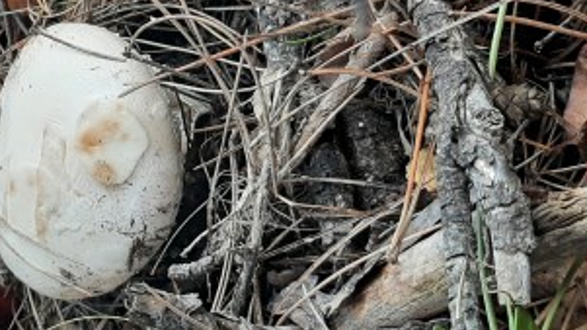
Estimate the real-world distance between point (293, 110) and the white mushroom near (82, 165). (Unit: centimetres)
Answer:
about 7.0 cm
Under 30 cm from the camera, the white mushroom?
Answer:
no
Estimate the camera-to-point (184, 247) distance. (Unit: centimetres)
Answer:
about 51.9 cm
